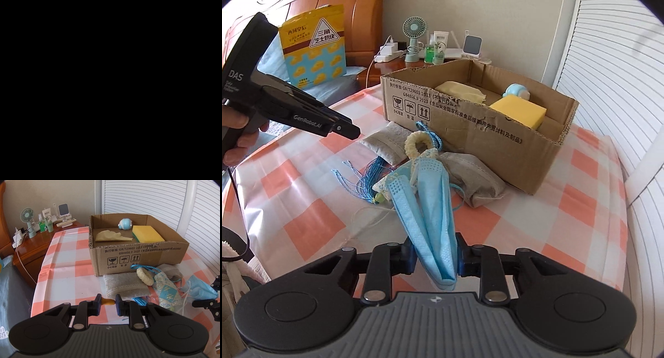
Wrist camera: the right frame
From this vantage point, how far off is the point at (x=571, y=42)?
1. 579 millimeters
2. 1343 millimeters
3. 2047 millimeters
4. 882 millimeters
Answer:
1.
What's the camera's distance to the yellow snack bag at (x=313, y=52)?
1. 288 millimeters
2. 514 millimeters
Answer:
2.
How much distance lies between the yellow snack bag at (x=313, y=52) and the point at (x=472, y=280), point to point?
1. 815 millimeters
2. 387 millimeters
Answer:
1.
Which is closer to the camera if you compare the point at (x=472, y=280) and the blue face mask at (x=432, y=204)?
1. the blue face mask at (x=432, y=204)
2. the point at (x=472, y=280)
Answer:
1.
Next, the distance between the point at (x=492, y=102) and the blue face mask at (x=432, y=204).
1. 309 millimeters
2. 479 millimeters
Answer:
1.
